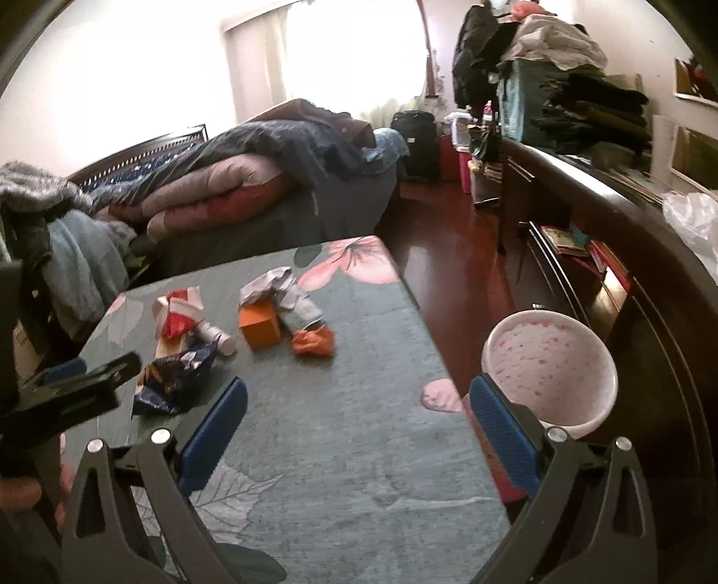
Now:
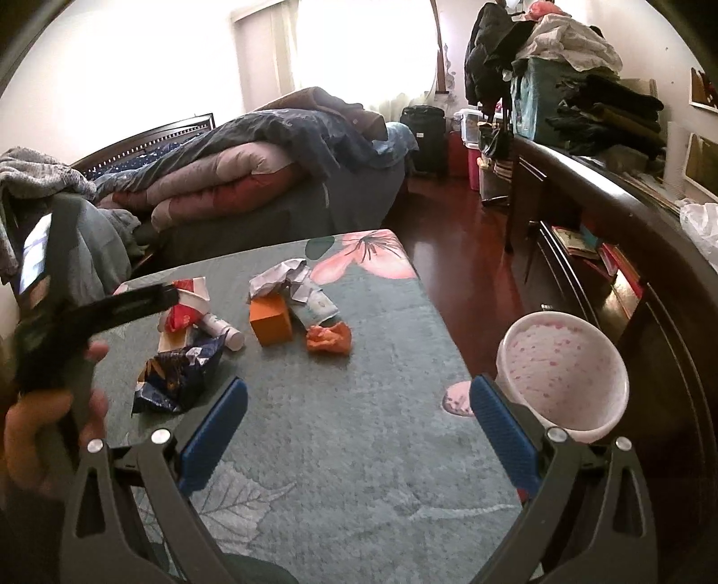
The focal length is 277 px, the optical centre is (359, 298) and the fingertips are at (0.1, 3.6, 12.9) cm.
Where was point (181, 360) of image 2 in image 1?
[177, 365]
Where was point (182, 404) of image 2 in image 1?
[178, 406]
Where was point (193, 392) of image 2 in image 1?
[188, 395]
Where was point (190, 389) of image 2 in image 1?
[186, 391]
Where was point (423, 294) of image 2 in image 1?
[406, 297]
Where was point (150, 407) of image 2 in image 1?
[148, 409]
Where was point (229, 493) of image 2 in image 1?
[222, 486]
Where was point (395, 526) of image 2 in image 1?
[374, 516]
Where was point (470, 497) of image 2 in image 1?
[446, 489]
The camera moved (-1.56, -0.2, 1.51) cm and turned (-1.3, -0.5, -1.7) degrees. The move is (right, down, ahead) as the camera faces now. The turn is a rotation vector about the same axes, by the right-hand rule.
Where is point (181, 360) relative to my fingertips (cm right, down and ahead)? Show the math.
Same point in image 1: (177, 365)
Lens distortion: too large to triangulate
Estimated depth: about 21.0 cm
Right of the camera: about -16.3 cm
Down from the camera: about 5.7 cm
From the fingertips = (right, down, depth) - fingertips = (-16.3, 5.7, 21.0) - (0.1, 3.6, 12.9) = (-16.4, 2.1, 8.1) cm
Would closing now pinch that exact spot? no
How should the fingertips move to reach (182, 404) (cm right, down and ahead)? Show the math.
Same point in image 1: (178, 406)
Lens distortion: too large to triangulate
Estimated depth: about 20.5 cm
Right of the camera: about -16.5 cm
Down from the camera: about 9.8 cm
From the fingertips = (right, down, depth) - fingertips = (-16.5, 9.8, 20.5) - (0.1, 3.6, 12.9) = (-16.6, 6.2, 7.6) cm
Would closing now pinch that exact spot? no
